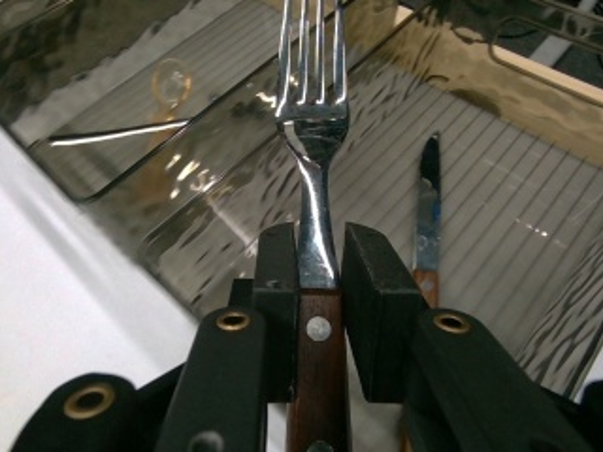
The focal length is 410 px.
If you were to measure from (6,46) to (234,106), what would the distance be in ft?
0.636

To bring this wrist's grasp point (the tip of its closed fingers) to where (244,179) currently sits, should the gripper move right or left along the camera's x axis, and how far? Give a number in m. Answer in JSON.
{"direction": "left", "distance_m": 0.030}

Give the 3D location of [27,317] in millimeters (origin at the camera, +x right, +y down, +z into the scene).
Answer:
(-162, 54, 232)

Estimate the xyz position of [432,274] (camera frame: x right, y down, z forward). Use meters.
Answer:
(0.072, 0.027, 0.231)

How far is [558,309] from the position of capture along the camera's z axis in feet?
0.686

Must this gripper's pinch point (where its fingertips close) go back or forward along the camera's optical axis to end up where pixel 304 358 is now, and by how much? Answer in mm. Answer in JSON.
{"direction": "back", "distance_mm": 30}

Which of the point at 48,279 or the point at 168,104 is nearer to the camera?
the point at 48,279

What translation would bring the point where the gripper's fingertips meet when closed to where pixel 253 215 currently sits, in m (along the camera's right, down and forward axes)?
(-0.029, -0.012, 0.115)

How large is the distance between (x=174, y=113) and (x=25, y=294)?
16.1cm

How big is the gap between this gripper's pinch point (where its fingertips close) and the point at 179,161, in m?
0.123

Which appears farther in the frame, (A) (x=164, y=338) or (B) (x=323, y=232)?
(A) (x=164, y=338)

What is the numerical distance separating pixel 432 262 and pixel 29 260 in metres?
0.248

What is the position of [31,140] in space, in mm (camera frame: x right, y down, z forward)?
(-209, -66, 302)

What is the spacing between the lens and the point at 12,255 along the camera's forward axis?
0.253 metres

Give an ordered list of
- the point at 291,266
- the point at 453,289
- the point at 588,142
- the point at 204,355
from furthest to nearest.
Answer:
the point at 588,142
the point at 453,289
the point at 291,266
the point at 204,355

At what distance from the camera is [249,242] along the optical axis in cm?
24.5

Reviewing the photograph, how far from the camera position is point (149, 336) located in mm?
224

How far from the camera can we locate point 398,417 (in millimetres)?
202

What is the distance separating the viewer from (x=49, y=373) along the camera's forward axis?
21.5 centimetres

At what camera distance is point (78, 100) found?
12.27 inches

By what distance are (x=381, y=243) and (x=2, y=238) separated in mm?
274

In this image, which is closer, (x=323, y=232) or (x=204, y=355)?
(x=204, y=355)

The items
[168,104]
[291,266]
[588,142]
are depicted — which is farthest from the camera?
[168,104]

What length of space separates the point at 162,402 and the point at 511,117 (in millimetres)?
304

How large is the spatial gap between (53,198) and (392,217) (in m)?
0.229

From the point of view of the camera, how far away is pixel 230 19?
36.2cm

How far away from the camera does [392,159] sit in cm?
27.9
